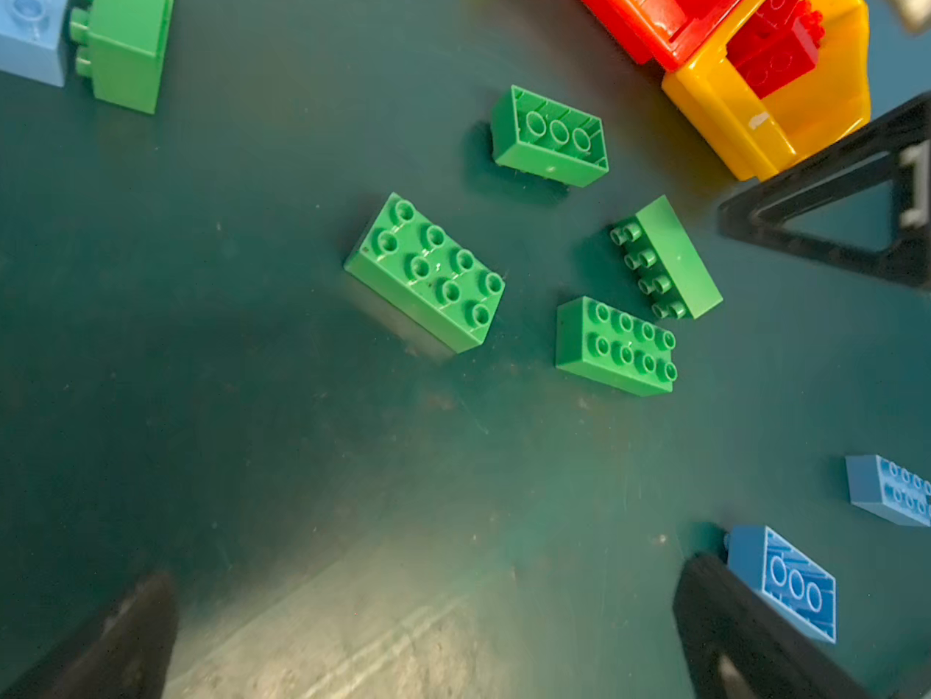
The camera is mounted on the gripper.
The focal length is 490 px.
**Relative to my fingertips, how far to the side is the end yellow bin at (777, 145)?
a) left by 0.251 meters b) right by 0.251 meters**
b

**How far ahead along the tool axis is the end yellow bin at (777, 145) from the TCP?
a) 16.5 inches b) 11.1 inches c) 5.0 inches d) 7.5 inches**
b

